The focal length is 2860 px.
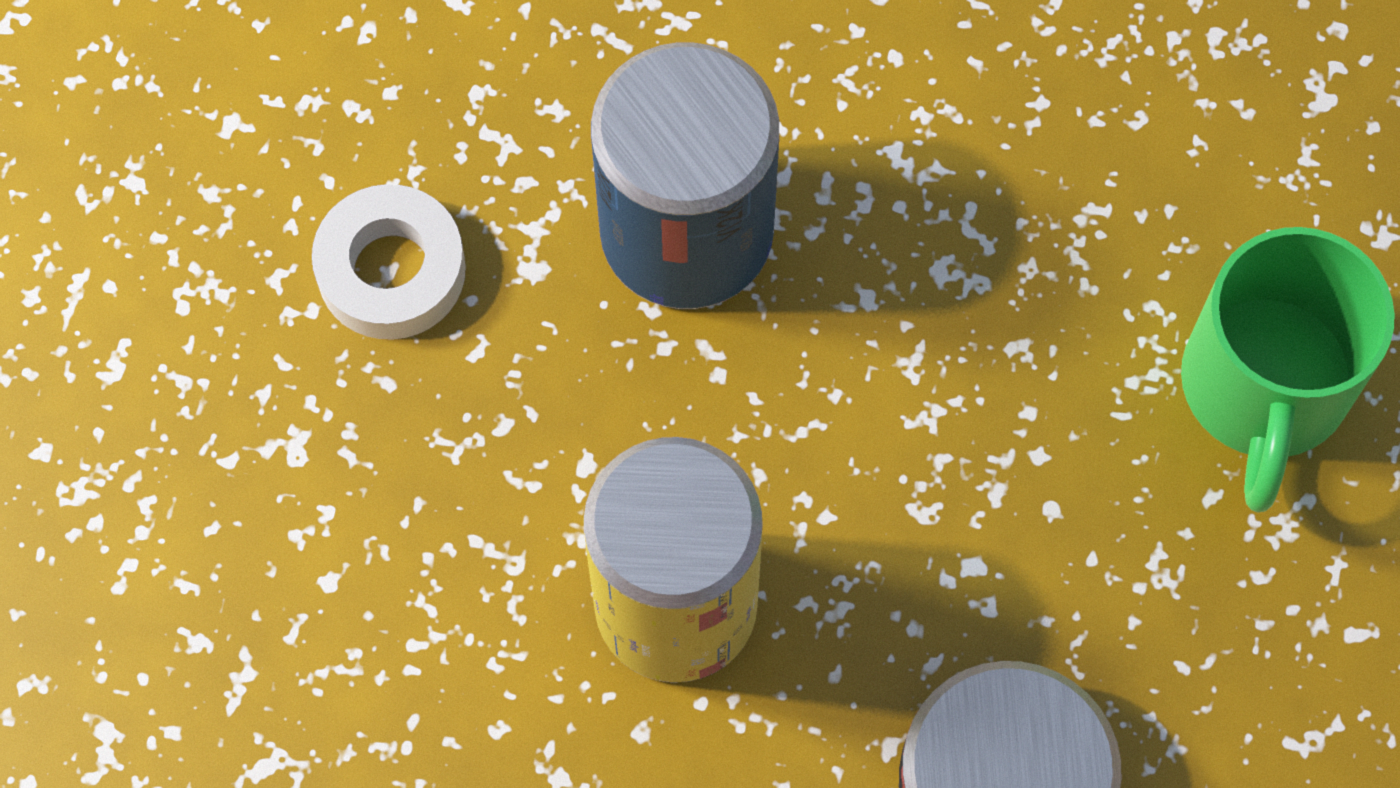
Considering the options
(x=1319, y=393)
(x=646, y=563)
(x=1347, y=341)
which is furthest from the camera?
(x=1347, y=341)

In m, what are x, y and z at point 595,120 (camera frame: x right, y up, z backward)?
(-0.041, 0.107, -1.122)

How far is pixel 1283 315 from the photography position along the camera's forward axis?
47.45 inches

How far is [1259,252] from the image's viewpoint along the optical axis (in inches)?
45.32

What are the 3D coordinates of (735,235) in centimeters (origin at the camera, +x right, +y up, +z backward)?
(1.4, 6.3, -114.6)

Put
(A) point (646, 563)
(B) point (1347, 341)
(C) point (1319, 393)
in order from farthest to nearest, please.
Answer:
(B) point (1347, 341) → (C) point (1319, 393) → (A) point (646, 563)

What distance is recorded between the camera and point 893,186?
48.41 inches

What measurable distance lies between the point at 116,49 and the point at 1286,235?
509 mm

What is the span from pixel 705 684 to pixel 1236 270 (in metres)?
0.27

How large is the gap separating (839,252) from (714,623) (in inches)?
8.25

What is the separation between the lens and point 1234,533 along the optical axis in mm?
1178

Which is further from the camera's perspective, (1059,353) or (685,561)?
(1059,353)

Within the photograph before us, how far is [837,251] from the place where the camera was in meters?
1.22

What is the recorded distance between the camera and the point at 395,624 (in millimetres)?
1165

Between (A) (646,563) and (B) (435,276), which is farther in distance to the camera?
(B) (435,276)

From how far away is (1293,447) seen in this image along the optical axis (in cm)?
117.7

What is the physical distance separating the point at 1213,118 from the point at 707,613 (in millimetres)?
347

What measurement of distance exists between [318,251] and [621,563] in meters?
0.23

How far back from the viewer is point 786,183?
48.43 inches

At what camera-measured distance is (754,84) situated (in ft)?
3.69

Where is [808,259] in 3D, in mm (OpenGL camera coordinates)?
(46, 57, -1218)

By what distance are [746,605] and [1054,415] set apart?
177 mm

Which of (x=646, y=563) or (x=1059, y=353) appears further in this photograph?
(x=1059, y=353)
